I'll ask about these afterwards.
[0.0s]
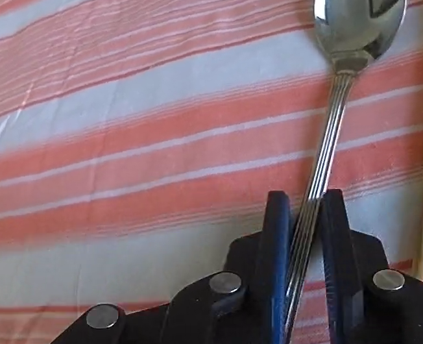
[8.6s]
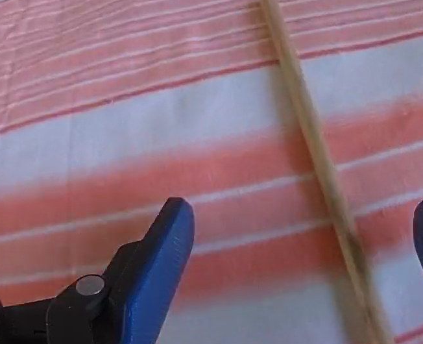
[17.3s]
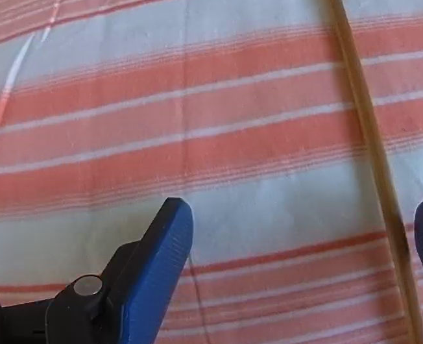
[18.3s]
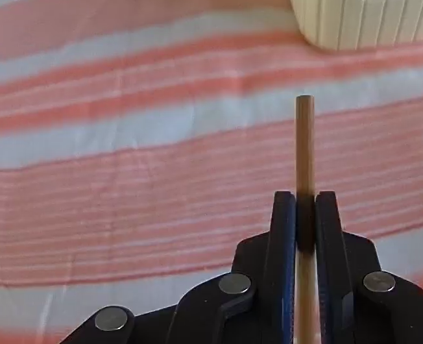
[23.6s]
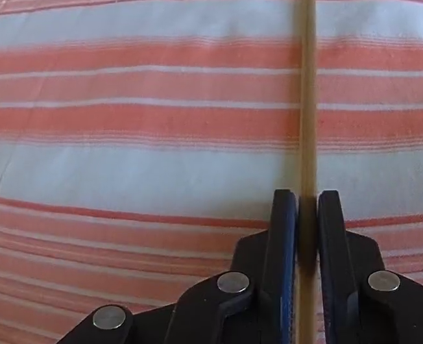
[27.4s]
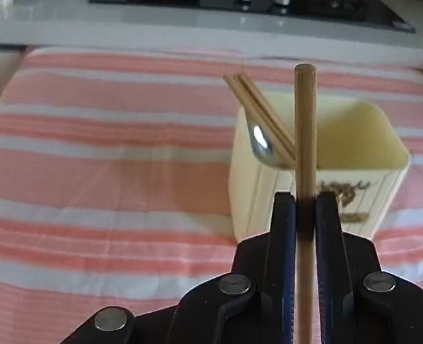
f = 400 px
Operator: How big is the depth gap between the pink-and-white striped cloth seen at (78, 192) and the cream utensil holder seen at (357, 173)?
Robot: My estimate is 4.4 in.
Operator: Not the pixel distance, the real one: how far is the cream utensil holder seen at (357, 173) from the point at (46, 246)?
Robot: Close to 12.6 in.
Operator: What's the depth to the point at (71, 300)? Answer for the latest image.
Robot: Close to 14.1 in.
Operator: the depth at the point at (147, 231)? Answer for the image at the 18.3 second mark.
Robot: 9.0 in or so.
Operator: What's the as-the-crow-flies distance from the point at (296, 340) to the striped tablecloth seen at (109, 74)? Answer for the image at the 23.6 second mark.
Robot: About 5.0 in.
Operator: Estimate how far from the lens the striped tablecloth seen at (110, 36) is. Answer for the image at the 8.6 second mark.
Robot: About 6.5 in from the camera.
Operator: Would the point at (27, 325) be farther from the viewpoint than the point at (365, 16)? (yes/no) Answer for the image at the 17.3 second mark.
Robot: no
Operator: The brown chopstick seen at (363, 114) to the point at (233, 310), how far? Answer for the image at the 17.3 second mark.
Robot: Roughly 3.2 in in a straight line.
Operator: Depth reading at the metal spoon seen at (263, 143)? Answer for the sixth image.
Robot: Close to 14.9 in.
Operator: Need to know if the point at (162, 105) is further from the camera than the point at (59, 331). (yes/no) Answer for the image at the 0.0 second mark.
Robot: yes
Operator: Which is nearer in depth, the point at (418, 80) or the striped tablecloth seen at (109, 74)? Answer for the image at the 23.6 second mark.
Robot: Closer: the point at (418, 80)
